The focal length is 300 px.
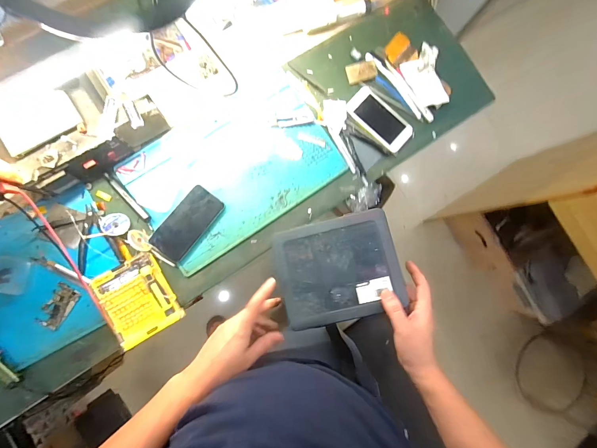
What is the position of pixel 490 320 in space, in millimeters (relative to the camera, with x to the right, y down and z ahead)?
(895, 451, 1383)

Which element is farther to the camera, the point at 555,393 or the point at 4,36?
the point at 555,393

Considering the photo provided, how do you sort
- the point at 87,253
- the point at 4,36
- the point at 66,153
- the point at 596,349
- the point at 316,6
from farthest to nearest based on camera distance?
the point at 596,349 > the point at 316,6 > the point at 87,253 > the point at 66,153 > the point at 4,36

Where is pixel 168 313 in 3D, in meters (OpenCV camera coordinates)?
(-0.227, 0.156, 0.515)

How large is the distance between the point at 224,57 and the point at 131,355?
1.23 m

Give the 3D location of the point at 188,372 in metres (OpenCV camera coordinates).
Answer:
(-0.146, 0.198, 0.395)

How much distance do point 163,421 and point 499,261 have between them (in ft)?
4.30

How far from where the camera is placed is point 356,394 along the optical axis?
1.162 feet

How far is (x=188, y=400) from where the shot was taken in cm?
36.4

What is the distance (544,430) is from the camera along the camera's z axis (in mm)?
1265

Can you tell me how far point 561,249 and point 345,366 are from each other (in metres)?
1.05

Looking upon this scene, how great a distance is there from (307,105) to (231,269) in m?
0.36

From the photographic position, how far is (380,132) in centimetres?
60.0

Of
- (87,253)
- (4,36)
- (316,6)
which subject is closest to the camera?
(4,36)

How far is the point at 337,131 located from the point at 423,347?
16.30 inches

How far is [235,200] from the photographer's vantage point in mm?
574

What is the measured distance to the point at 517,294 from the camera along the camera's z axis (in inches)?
48.54

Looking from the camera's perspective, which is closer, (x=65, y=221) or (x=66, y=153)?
(x=66, y=153)

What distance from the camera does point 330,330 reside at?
1.794 ft

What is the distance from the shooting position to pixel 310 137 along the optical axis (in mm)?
592

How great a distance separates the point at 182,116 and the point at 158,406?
0.47 m

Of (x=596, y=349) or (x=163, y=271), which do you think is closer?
(x=163, y=271)

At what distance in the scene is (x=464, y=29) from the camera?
1.22 meters
